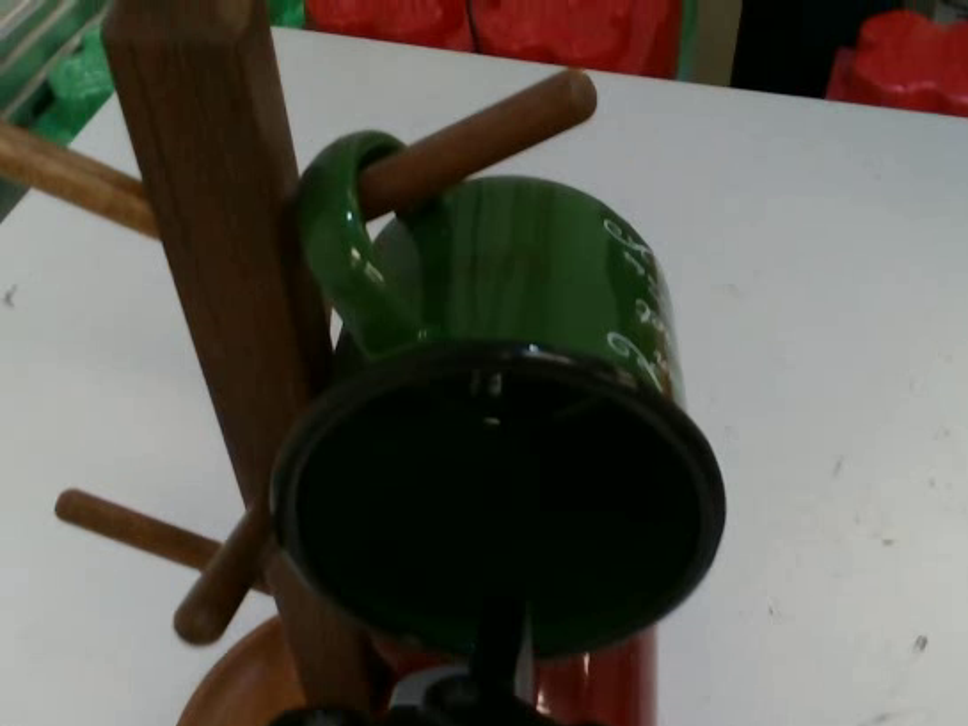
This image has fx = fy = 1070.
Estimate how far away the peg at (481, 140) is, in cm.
19.0
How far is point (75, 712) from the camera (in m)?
0.43
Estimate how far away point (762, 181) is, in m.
0.66
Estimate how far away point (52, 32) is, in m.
0.86
